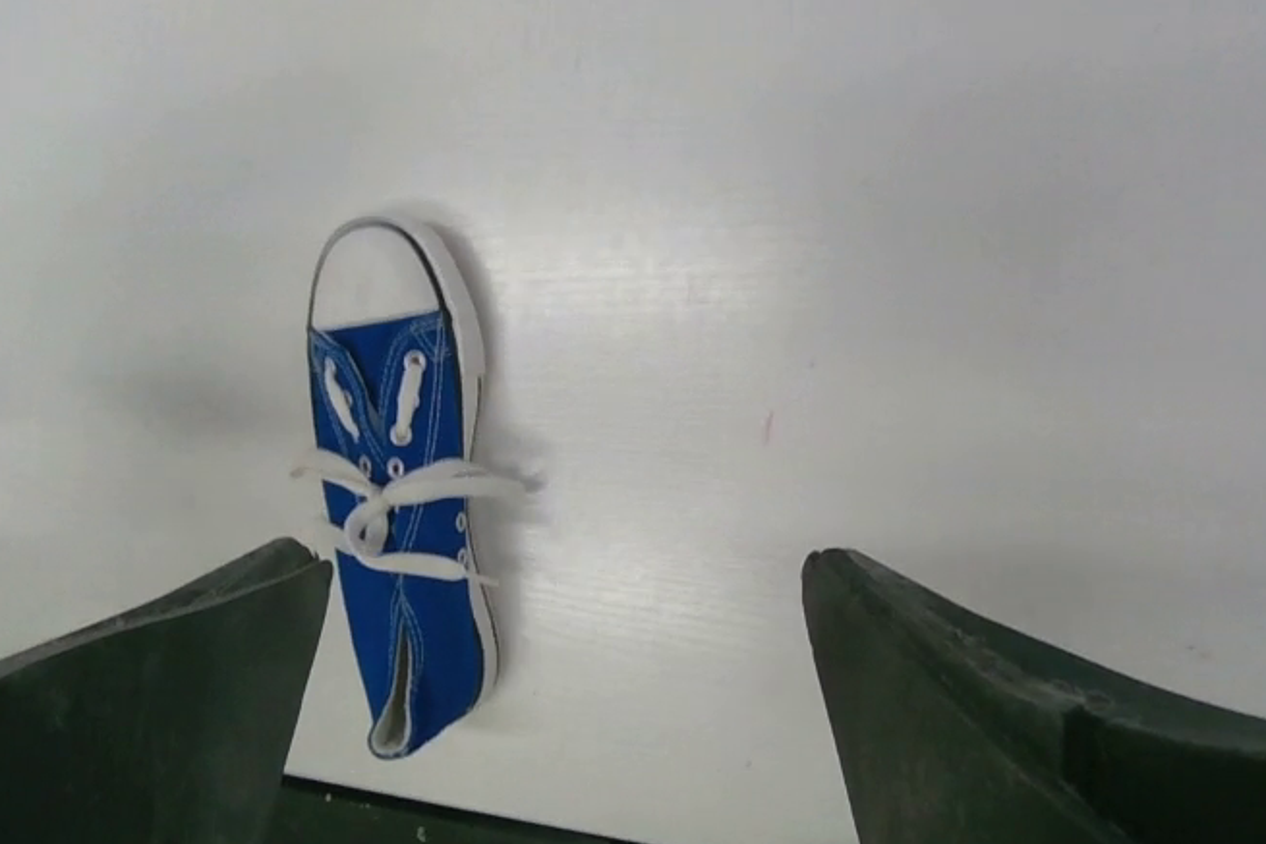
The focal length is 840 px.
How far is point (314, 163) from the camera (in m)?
0.435
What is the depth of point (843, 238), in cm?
36.6
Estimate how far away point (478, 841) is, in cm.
44.3
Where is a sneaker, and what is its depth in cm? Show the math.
Location: (397, 350)
Edge pixels: (342, 228), (467, 712)
Size in the image = √((467 − 342)² + (712 − 228)²) = 500 px
Real size ≈ 24.0 cm
Distance from the camera = focal length × real size ÷ size in the image = 840 × 24.0 ÷ 500 = 40.3 cm
